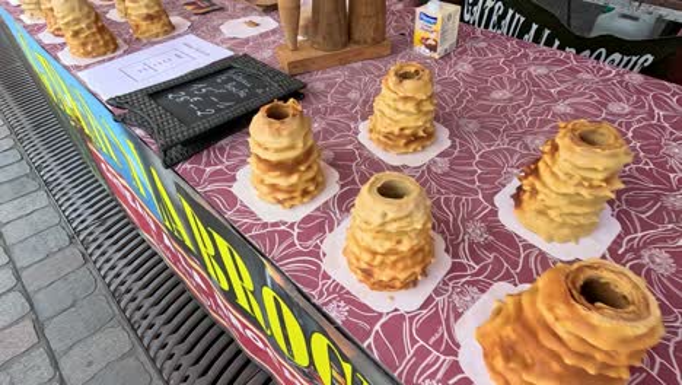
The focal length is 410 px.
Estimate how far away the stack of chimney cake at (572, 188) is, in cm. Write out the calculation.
Edge pixels: (608, 123), (536, 234)
Physical size ≈ 25.5 cm
Size in pixels = √((608 - 536)² + (234 - 123)²) = 132 px
Distance = focal length × physical size / size in pixels = 410 × 25.5 / 132 = 79.2 cm
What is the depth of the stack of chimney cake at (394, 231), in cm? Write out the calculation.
Edge pixels: (388, 171), (388, 290)
Physical size ≈ 21.1 cm
Size in pixels = 290 - 171 = 119 px
Distance = focal length × physical size / size in pixels = 410 × 21.1 / 119 = 72.7 cm
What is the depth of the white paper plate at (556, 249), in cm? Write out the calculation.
Edge pixels: (493, 197), (618, 235)
Physical size ≈ 26.6 cm
Size in pixels = √((618 - 493)² + (235 - 197)²) = 131 px
Distance = focal length × physical size / size in pixels = 410 × 26.6 / 131 = 83.3 cm
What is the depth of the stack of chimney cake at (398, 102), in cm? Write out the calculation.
Edge pixels: (402, 61), (402, 154)
Physical size ≈ 22.3 cm
Size in pixels = 154 - 61 = 93 px
Distance = focal length × physical size / size in pixels = 410 × 22.3 / 93 = 98.3 cm
